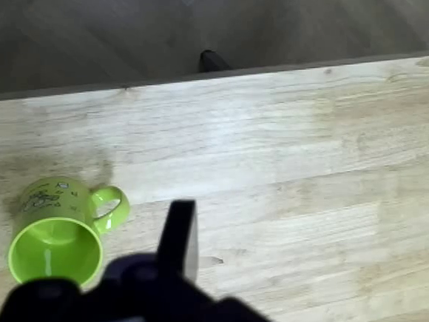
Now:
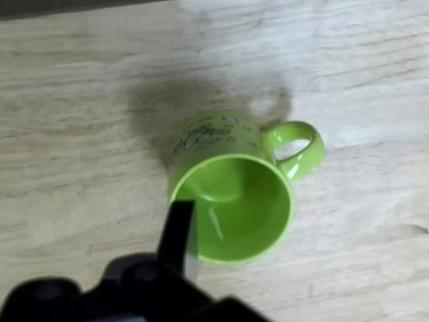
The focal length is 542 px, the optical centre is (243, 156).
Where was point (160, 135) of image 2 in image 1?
[10, 195]
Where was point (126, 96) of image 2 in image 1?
out of view
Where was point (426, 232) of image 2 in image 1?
[222, 262]
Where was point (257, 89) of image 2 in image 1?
[86, 162]
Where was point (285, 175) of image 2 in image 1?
[98, 229]
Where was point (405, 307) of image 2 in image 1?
hidden
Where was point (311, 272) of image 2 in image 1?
hidden
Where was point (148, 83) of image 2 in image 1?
out of view
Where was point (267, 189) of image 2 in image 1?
[90, 236]
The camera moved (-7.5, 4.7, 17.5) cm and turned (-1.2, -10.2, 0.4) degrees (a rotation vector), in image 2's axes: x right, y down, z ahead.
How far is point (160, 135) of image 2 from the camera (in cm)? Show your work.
Same point in image 1: (10, 195)
Lens distortion: small
Without the rotation = (10, 195) rotated by (1.2, 10.2, -0.4) degrees = (118, 183)
Parallax in y = 183 - 135 = 48 px
Pixels from centre = 183 - 156 = 27 px
Depth = (focal length * move down - pixels from centre * move ahead) / parallax = (542 * 4.7 - 27 * 17.5) / 48 = (2547.4 - 472.5) / 48 = 2074.9 / 48 = 43.2 cm
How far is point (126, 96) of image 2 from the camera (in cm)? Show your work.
Same point in image 1: out of view, so can't triangulate
Depth by eye ≈ 42.2 cm
